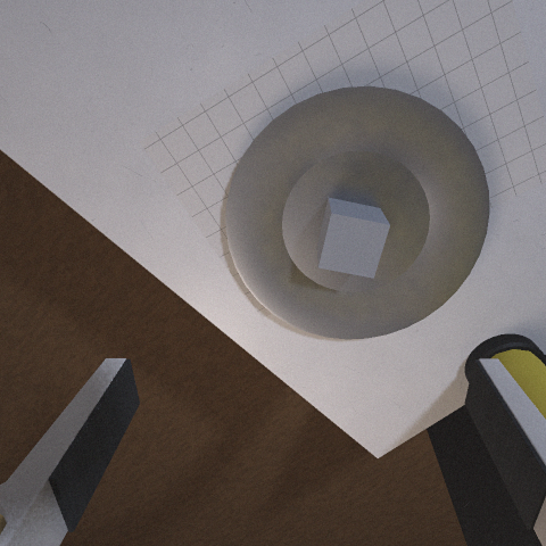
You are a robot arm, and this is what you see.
Query: lateral delta fingertips to the plate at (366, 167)
Result: 5.9 centimeters right.
Query: Say the move that gets the fingers lined up with the surface at (56, 148).
Result: 23.1 centimeters left; 2.3 centimeters up.
Query: How far ahead along the tool axis is the plate from the TCP?
Result: About 29.5 centimeters.
Query: Must the jaws be moved left so they line up with the cube? (Y/N)
Result: N.
